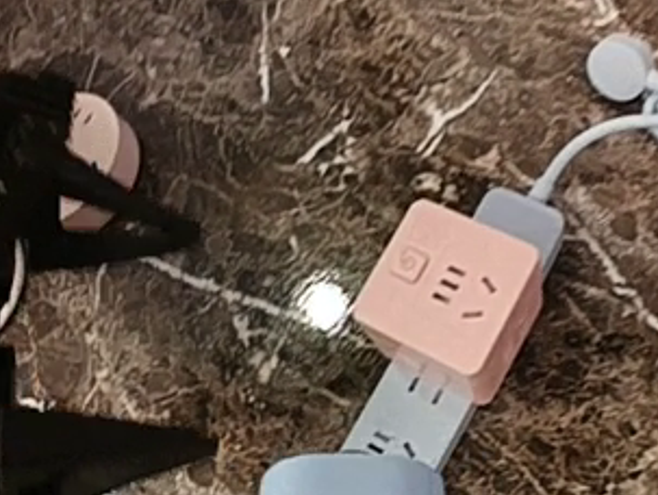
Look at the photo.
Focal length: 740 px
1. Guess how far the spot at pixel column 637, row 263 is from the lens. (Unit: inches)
14.2 inches
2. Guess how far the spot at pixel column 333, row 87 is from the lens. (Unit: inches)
18.1 inches
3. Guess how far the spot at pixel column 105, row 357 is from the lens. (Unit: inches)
16.8 inches
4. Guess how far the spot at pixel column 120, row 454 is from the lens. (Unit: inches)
8.8 inches
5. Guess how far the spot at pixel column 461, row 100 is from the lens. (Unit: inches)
16.9 inches
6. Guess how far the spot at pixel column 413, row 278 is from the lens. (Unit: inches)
11.7 inches
